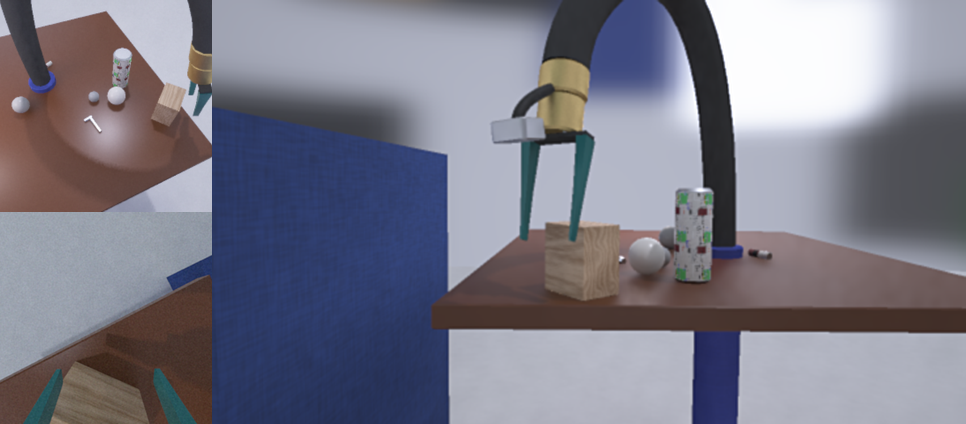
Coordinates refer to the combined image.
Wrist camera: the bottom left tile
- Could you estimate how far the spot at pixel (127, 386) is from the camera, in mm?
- 183 mm, roughly.
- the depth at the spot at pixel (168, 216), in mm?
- I'd say 927 mm.
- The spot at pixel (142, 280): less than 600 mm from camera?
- No
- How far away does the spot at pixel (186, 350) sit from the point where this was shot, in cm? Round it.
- The camera is 18 cm from the spot at pixel (186, 350).
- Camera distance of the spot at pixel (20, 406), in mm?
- Depth: 197 mm.
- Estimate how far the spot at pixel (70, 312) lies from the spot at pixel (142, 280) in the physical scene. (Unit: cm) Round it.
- It comes to 48 cm.
